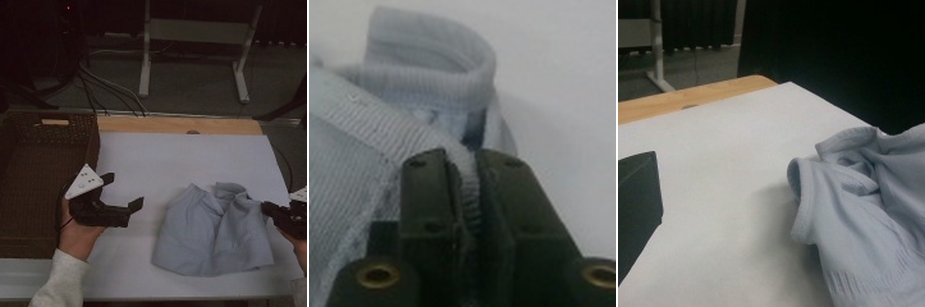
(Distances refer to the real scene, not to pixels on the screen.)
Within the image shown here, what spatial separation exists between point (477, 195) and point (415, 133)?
52mm

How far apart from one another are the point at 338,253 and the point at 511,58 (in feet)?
0.539

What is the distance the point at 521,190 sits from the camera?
9.6 cm

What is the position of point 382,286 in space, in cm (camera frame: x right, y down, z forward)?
(-1.1, 1.8, 6.8)

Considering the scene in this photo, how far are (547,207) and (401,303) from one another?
0.035 m

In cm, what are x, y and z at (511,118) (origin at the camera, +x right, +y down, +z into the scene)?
(2.3, -1.6, 25.3)

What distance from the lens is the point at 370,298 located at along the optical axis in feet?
0.215

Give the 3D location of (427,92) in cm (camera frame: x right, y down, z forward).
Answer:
(-1.3, -2.2, 19.1)

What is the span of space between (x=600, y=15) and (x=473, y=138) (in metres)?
0.148

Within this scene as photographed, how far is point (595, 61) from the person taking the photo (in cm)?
27.5

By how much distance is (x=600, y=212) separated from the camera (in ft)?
0.740

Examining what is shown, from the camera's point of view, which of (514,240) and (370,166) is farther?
(370,166)

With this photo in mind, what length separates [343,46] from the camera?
279 mm

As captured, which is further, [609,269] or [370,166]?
[370,166]

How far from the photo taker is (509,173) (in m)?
0.107

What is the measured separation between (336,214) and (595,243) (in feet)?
0.379

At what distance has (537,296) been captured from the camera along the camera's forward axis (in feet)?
0.265

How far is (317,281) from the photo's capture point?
136mm

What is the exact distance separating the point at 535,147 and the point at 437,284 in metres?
0.170

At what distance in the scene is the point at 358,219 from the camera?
0.150m
